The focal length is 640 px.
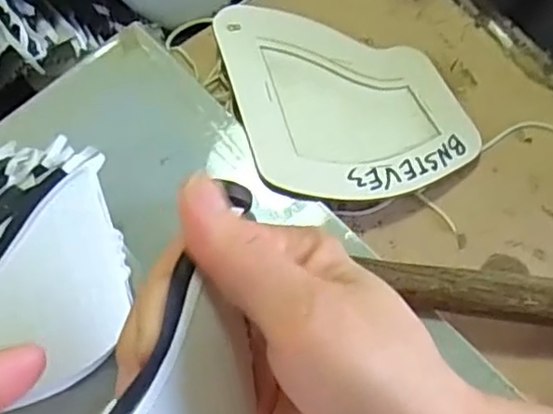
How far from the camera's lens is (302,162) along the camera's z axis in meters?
0.324

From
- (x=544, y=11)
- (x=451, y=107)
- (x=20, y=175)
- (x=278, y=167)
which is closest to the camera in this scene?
(x=20, y=175)

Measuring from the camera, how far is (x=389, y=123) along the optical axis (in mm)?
346

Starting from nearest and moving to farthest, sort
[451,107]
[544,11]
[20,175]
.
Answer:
[20,175]
[451,107]
[544,11]

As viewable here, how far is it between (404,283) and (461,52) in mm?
158

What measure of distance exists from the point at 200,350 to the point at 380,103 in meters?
0.206

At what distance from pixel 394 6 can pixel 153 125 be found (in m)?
0.162

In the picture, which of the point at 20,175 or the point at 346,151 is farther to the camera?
the point at 346,151

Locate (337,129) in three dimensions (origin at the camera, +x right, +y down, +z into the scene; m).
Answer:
(0.032, -0.041, 0.339)

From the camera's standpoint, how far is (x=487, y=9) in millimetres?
384

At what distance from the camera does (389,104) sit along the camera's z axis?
1.154 feet

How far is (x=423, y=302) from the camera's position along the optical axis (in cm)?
28.8

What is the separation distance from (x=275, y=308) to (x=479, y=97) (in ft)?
0.780

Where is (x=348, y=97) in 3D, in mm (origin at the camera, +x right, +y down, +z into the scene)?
(39, -60, 351)

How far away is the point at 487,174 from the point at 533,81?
0.065m

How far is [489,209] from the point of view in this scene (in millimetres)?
338

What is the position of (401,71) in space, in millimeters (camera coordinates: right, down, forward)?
(70, -76, 363)

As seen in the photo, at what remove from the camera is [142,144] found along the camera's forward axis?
0.334 m

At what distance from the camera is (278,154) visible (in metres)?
0.324

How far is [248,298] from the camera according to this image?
0.179 meters

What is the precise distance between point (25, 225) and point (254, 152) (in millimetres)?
116

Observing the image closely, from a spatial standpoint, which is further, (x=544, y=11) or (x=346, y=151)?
(x=544, y=11)

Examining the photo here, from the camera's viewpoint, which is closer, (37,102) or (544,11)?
(37,102)
